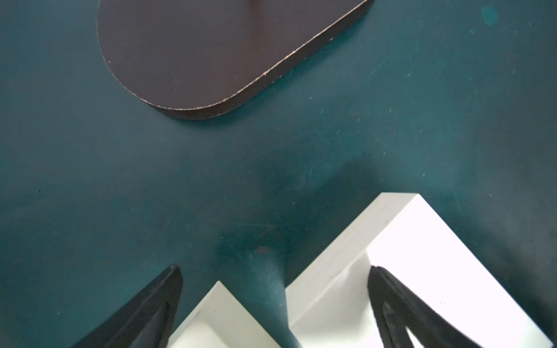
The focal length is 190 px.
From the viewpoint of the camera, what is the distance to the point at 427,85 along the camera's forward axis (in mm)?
141

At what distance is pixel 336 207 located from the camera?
13.3 cm

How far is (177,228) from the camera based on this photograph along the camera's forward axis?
0.133 m

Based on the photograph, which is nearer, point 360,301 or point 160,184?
point 360,301

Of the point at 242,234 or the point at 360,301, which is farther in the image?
the point at 242,234

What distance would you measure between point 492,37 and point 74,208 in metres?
0.321

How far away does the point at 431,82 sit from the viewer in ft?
0.462

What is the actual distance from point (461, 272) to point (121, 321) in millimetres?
143

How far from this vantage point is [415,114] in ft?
0.455

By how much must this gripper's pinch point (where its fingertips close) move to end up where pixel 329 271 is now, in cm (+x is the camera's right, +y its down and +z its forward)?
(2.8, 0.1, 1.0)

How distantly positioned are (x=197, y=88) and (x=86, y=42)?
10.6 cm

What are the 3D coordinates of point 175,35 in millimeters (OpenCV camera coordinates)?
(-65, -81, 125)

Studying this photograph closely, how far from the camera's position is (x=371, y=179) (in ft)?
0.441

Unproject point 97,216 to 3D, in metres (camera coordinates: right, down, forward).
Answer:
(-0.124, 0.030, 0.135)

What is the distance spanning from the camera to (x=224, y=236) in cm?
13.2

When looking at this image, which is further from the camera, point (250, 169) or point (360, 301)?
point (250, 169)

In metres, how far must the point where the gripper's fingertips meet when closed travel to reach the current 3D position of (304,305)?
0.020

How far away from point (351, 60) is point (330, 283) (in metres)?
0.138

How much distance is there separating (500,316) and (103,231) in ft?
0.755

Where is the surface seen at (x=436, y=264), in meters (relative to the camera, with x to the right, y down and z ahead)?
(0.078, 0.044, 0.095)

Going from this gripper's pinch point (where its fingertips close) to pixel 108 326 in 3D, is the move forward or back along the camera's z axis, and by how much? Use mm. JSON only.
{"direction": "back", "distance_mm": 35}

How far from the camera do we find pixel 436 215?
9.8 cm

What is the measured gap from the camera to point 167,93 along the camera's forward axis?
12.2 cm

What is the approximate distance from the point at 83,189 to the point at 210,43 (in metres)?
0.129

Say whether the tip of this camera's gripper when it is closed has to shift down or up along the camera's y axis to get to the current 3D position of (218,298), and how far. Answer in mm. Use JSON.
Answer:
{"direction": "down", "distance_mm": 22}
